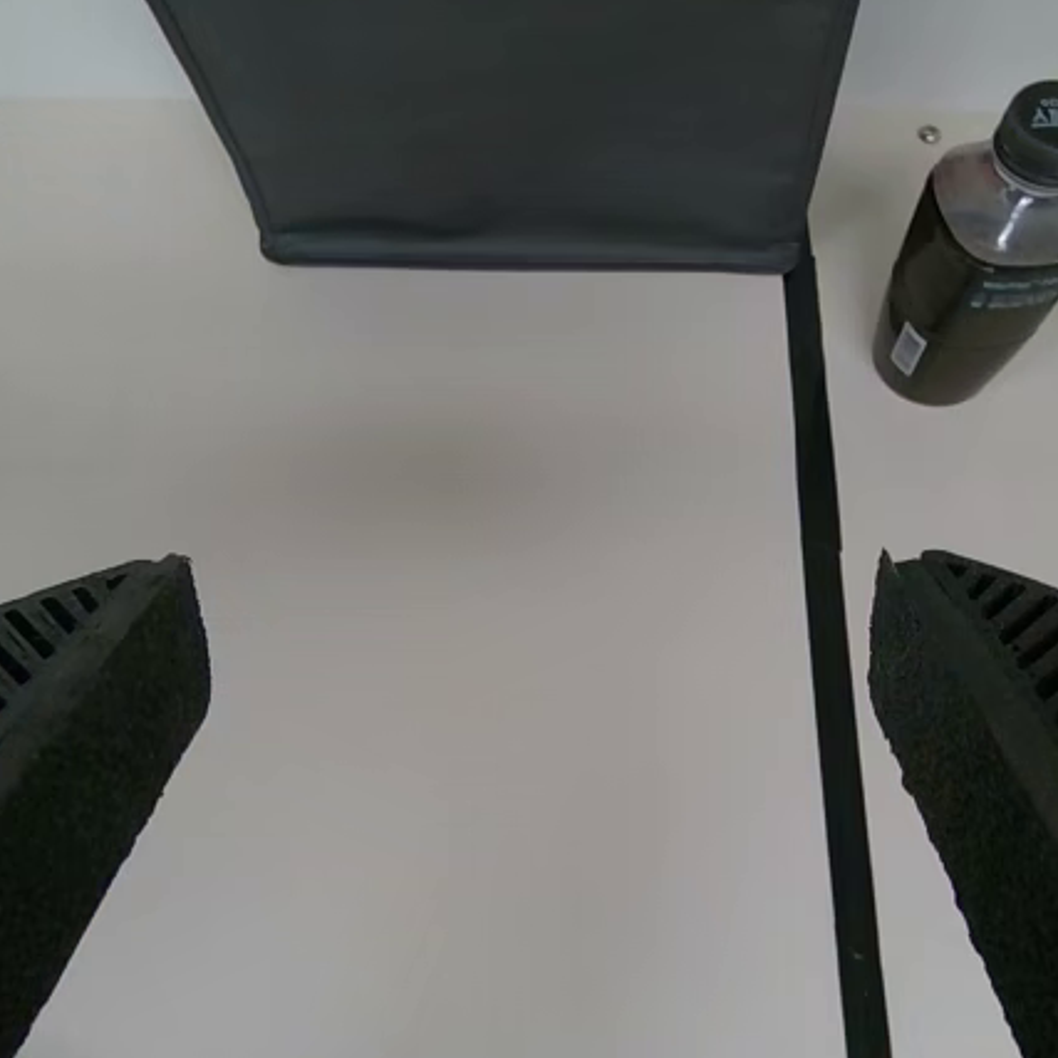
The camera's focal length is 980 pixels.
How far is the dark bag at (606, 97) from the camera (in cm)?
45.4
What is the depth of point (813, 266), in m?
0.548
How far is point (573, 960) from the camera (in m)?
0.397
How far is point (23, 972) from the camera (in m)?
0.075
